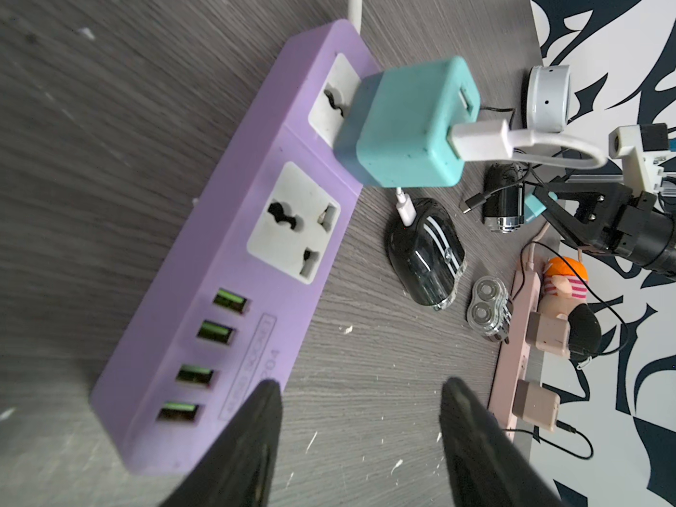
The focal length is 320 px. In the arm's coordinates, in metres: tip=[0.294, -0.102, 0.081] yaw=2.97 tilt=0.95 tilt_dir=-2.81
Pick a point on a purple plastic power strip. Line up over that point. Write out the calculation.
Purple plastic power strip: pixel (210, 262)
Where the gripper would land: (282, 360)
Gap right in the image ≈ -0.025 m
Gap up in the image ≈ 0.037 m
Image right, in the arm's axes = (cos(yaw), sin(yaw)) = (cos(2.97), sin(2.97)) = (-0.985, 0.171)
Image up, in the arm's axes = (-sin(yaw), cos(yaw)) = (-0.171, -0.985)
Move = gap right × image right + gap up × image up = -0.025 × (-0.985, 0.171) + 0.037 × (-0.171, -0.985) = (0.018, -0.041) m
New position = tip + move = (0.294, -0.102) + (0.018, -0.041) = (0.312, -0.143) m
Distance to move = √(0.018² + (-0.041)²) = 0.045 m
Lined up before moving (within 0.02 m)? 0.045 ≥ 0.02, so no
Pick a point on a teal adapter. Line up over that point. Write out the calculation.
Teal adapter: pixel (393, 148)
Where the gripper would land: (282, 360)
Gap right in the image ≈ 0.024 m
Gap up in the image ≈ 0.070 m
Image right, in the arm's axes = (cos(yaw), sin(yaw)) = (cos(2.97), sin(2.97)) = (-0.985, 0.171)
Image up, in the arm's axes = (-sin(yaw), cos(yaw)) = (-0.171, -0.985)
Move = gap right × image right + gap up × image up = 0.024 × (-0.985, 0.171) + 0.070 × (-0.171, -0.985) = (-0.036, -0.065) m
New position = tip + move = (0.294, -0.102) + (-0.036, -0.065) = (0.258, -0.167) m
Distance to move = √((-0.036)² + (-0.065)²) = 0.074 m
Lined up before moving (within 0.02 m)? 0.074 ≥ 0.02, so no
